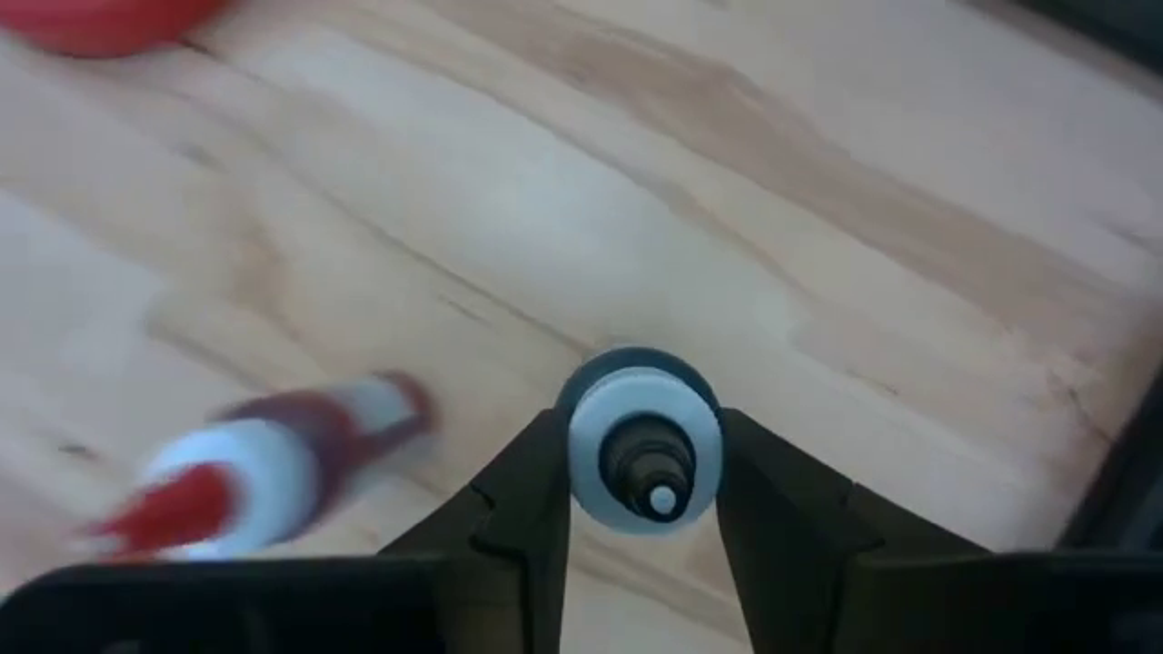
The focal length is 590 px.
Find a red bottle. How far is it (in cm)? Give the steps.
Position in the image: (251, 475)
Edges: (222, 415), (293, 535)
Size in the image = sqrt((293 - 222)**2 + (535 - 415)**2) = 139 px
Physical size ~ 3.1 cm
Distance from the camera = focal length * physical size / size in the image = 590 * 3.1 / 139 = 13.2 cm
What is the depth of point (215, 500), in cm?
11.4
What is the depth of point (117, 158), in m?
0.215
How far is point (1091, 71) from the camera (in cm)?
20.0
